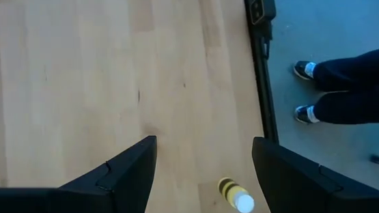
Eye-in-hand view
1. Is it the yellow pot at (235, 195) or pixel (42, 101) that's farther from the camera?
Looks like pixel (42, 101).
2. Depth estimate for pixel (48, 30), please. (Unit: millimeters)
Its depth is about 402 millimeters.
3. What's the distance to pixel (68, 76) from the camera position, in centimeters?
It's 40.0 centimeters away.
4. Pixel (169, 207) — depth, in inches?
15.9 inches or so.
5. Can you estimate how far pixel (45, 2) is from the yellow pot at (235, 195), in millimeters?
My estimate is 480 millimeters.
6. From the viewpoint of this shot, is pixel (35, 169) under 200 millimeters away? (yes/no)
no
